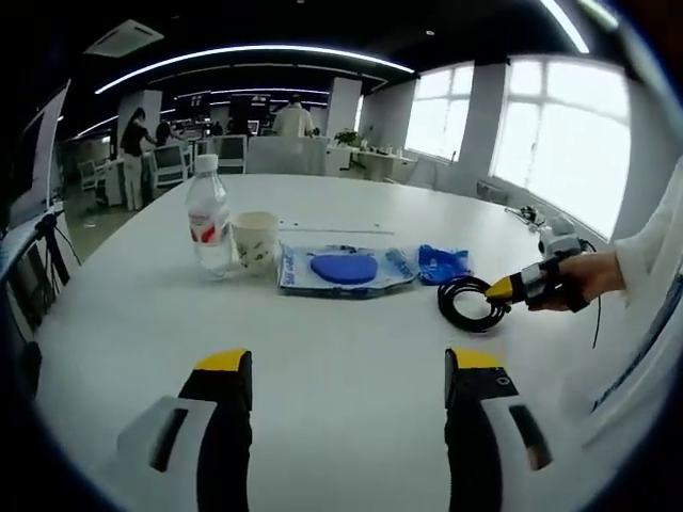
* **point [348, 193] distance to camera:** 31.0 inches
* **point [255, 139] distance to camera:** 40.9 inches
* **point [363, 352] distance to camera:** 9.1 inches
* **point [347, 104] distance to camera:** 194.0 inches
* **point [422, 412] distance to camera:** 6.7 inches
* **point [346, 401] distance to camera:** 7.0 inches
